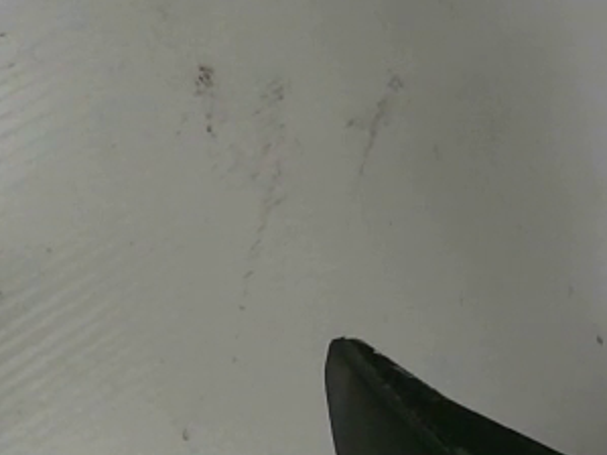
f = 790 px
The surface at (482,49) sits 386 mm from the camera.
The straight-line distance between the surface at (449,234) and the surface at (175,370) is 150 mm.
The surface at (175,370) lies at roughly 233 mm from the camera.
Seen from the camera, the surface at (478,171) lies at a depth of 363 mm.
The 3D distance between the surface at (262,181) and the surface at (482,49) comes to 161 mm.
